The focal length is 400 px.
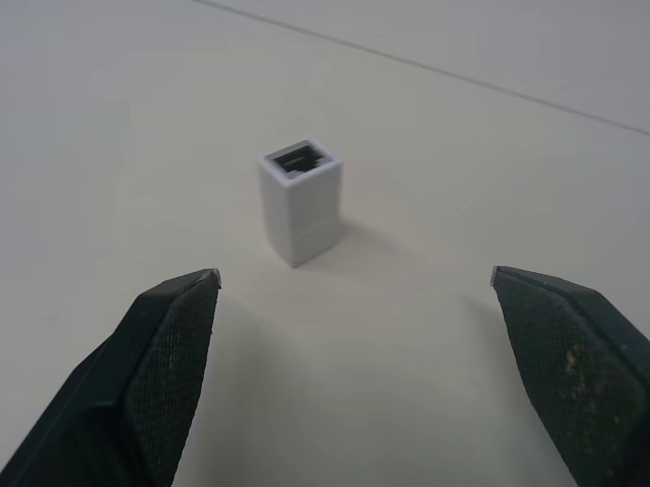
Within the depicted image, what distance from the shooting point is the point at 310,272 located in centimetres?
13.2

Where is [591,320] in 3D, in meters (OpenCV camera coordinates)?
(0.044, 0.012, 0.066)

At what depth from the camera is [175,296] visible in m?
0.074

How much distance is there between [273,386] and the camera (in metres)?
0.101

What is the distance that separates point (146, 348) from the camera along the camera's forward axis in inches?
2.45

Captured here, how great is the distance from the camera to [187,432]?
76 millimetres

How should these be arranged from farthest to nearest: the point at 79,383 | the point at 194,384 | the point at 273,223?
the point at 273,223, the point at 194,384, the point at 79,383

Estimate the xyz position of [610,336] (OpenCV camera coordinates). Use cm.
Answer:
(4.5, 1.4, 6.2)

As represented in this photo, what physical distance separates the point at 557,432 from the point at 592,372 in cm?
1.6

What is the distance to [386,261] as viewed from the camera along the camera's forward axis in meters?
0.134

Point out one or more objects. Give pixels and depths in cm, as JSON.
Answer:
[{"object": "white coupler", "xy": [301, 203], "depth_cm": 11.3}]

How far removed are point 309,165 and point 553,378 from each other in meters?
0.082

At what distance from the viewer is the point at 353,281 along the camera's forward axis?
0.427ft

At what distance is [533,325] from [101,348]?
0.081 meters

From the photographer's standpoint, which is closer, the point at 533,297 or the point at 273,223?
the point at 533,297

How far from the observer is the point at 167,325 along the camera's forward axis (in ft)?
0.224
